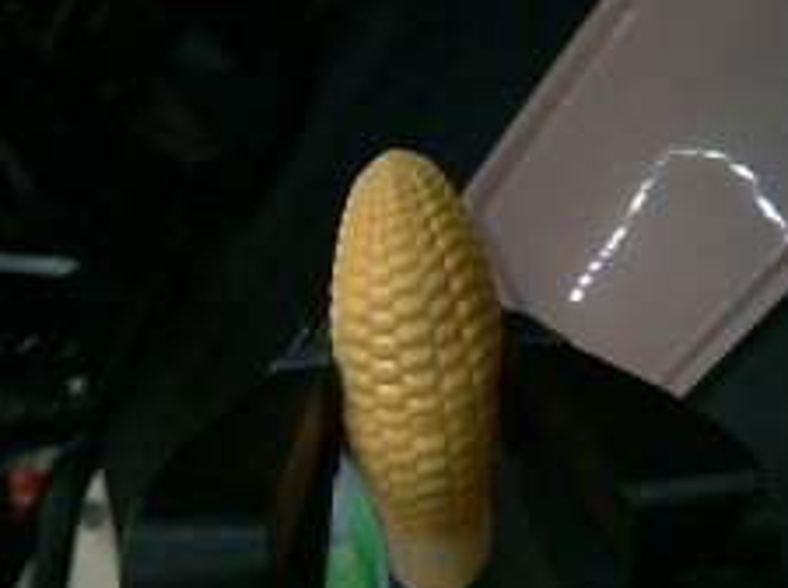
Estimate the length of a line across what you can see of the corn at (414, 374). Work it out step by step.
Real span ≈ 3.3 cm
Edges: (341, 374), (499, 374)
Span in pixels = 499 - 341 = 158 px
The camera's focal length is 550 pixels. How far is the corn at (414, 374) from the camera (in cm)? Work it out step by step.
Distance = focal length × real span / span in pixels = 550 × 3.3 / 158 = 11.5 cm
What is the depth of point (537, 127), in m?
0.334
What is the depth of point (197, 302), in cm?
54.5
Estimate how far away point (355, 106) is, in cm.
45.5
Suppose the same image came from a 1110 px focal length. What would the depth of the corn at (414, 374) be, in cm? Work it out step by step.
Distance = focal length × real span / span in pixels = 1110 × 3.3 / 158 = 23.2 cm
